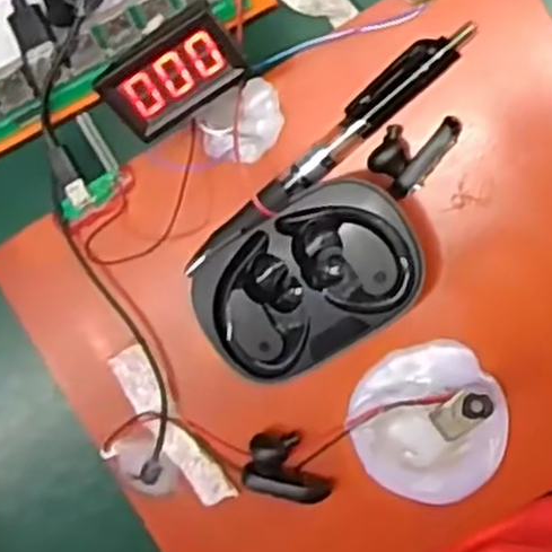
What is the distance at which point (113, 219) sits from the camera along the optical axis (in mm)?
373

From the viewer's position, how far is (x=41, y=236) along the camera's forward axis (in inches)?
14.94

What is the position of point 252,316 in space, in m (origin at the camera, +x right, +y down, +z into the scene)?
(-0.007, 0.015, 0.338)

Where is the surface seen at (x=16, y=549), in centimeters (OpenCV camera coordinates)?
(-11.0, 11.8, 42.5)

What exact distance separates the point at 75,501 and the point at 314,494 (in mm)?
112

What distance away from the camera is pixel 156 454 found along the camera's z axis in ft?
1.25

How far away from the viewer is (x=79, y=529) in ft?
1.34

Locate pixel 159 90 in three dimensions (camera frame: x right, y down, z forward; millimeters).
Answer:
(-40, -66, 314)

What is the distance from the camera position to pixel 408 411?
0.34 metres

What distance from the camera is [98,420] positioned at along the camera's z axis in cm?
38.1

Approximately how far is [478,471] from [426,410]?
0.04 m

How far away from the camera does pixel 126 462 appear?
0.38 metres

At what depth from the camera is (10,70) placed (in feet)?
1.22

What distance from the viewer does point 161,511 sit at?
0.39 meters
